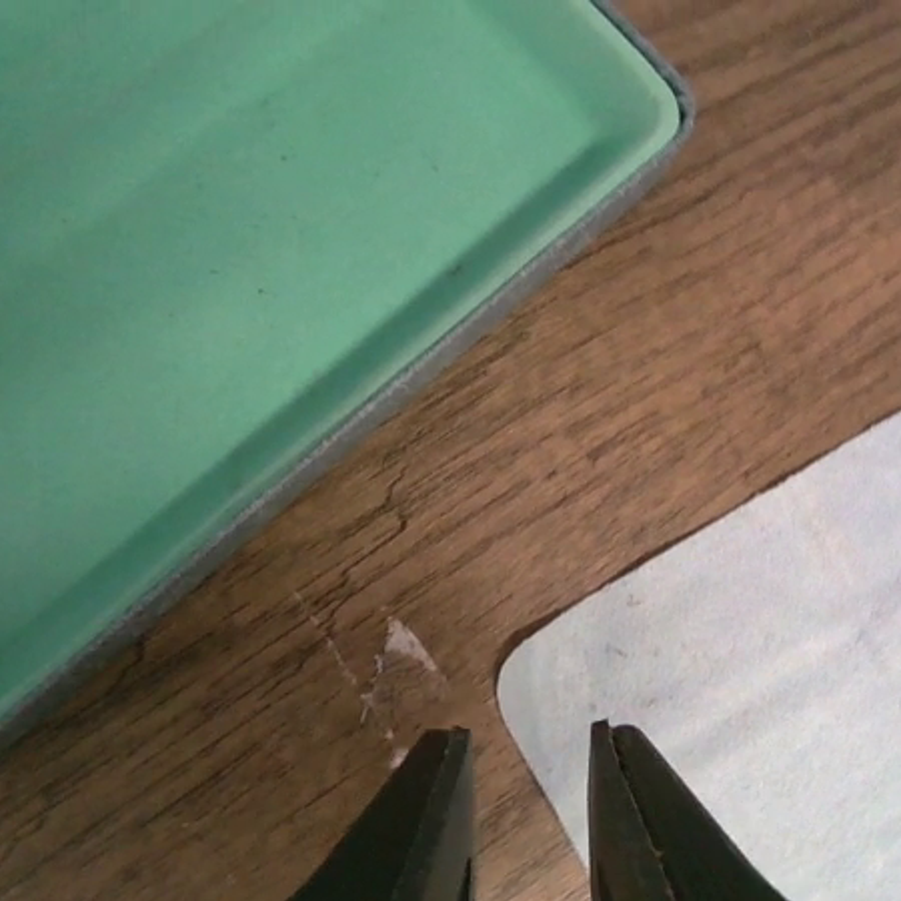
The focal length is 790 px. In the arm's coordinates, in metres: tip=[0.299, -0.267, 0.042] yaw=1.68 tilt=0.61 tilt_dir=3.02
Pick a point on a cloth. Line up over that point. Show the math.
Cloth: pixel (895, 665)
Spot straight below the gripper: (502, 732)
Error right in the picture: about 0.070 m
Error up in the picture: about 0.009 m
Picture right, in the arm's axes = (cos(yaw), sin(yaw)) = (cos(1.68), sin(1.68)) = (-0.109, 0.994)
Picture up, in the arm's axes = (-sin(yaw), cos(yaw)) = (-0.994, -0.109)
Move = error right * picture right + error up * picture up = 0.070 * (-0.109, 0.994) + 0.009 * (-0.994, -0.109) = (-0.017, 0.069) m
Goal = tip + move = (0.299, -0.267) + (-0.017, 0.069) = (0.282, -0.198) m
Length of the move = sqrt((-0.017)^2 + 0.069^2) = 0.071 m
Lined up already (within 0.02 m)? 0.071 >= 0.02, so no
